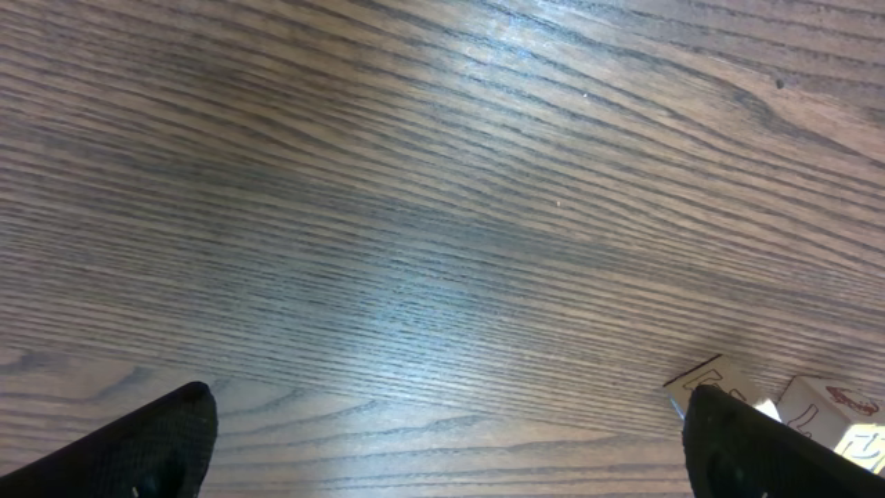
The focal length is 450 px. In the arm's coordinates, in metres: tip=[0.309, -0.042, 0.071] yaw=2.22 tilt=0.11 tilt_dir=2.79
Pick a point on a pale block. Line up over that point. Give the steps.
Pale block: at (824, 407)
Where the gripper would land: (423, 256)
Offset right in the picture ≈ 0.176 m
Offset up in the picture ≈ -0.071 m
Picture right, in the arm's axes = (cos(yaw), sin(yaw)) = (cos(2.22), sin(2.22)) = (-0.605, 0.797)
Picture up, in the arm's axes = (-sin(yaw), cos(yaw)) = (-0.797, -0.605)
Move = offset right * picture right + offset up * picture up = 0.176 * (-0.605, 0.797) + (-0.071) * (-0.797, -0.605) = (-0.050, 0.183) m
New position = tip + move = (0.309, -0.042) + (-0.050, 0.183) = (0.259, 0.141) m
Length of the move = sqrt((-0.050)^2 + 0.183^2) = 0.190 m
Already lined up (within 0.02 m)? 0.190 >= 0.02, so no
